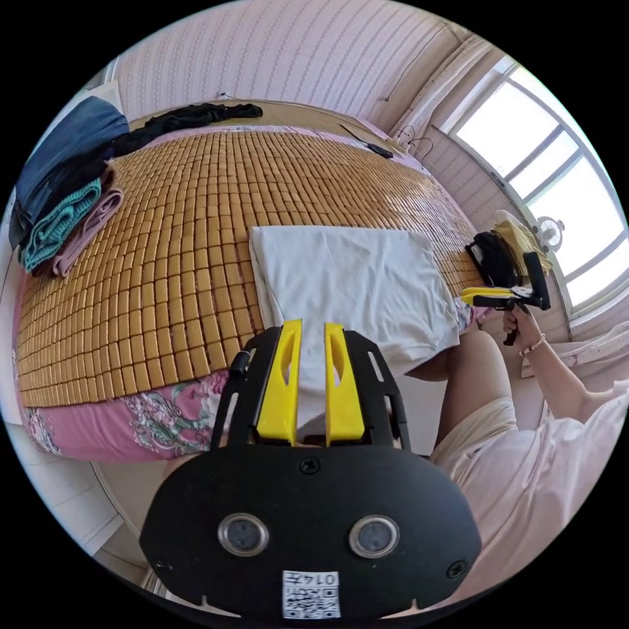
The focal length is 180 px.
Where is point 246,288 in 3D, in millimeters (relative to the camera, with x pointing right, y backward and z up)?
(-121, -307, 56)

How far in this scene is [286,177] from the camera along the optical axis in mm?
448

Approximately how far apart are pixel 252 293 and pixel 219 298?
57mm

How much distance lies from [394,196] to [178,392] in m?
0.898

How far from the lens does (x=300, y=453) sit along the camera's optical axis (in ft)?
0.160

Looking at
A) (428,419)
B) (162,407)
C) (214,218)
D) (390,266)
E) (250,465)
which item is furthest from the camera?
(428,419)

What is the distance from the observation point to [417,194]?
72.2 cm

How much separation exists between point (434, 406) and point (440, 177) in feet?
7.343

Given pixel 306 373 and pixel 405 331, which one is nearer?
pixel 306 373

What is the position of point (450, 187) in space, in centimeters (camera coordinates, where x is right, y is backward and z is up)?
(140.7, -131.7, 140.0)

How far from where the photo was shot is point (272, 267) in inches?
12.26

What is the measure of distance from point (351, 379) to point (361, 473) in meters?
0.042

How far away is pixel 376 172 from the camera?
0.657 metres

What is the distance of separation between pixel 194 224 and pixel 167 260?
103 mm

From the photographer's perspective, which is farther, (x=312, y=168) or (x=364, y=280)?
(x=312, y=168)

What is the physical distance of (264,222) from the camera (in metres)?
0.365

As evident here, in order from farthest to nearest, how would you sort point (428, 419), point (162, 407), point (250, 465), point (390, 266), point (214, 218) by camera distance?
point (428, 419) > point (390, 266) > point (214, 218) > point (162, 407) > point (250, 465)

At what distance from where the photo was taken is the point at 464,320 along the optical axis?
0.517m

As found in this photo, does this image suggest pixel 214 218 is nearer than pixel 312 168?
Yes

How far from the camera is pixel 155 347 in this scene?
0.226m

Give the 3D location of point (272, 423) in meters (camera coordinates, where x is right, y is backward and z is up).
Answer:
(-0.016, -0.063, -0.039)

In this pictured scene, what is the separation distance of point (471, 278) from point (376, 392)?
86.2 centimetres

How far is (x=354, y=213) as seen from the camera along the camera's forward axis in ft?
1.573
